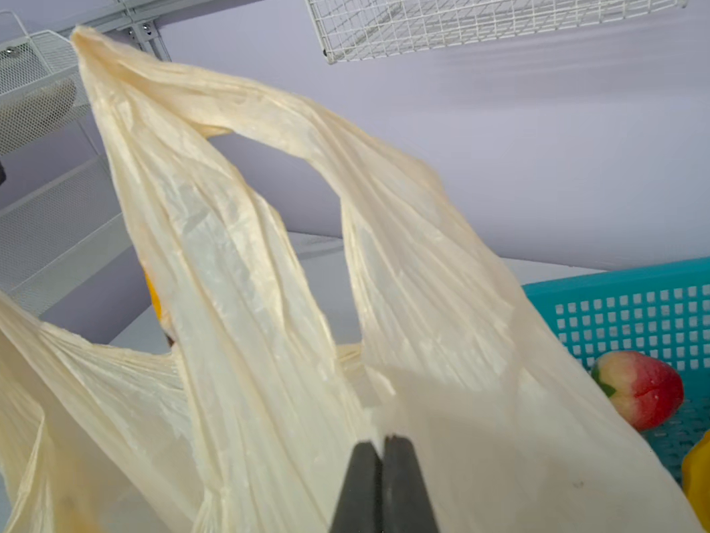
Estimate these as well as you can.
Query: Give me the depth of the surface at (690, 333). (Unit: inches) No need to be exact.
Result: 15 in.
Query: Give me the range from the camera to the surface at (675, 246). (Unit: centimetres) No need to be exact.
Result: 48 cm.
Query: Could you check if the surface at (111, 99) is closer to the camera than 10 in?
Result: Yep.
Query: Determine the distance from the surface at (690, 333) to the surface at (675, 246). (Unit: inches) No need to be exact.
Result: 6 in.
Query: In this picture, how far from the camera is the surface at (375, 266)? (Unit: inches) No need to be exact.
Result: 5 in.
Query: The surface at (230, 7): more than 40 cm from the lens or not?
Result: Yep.
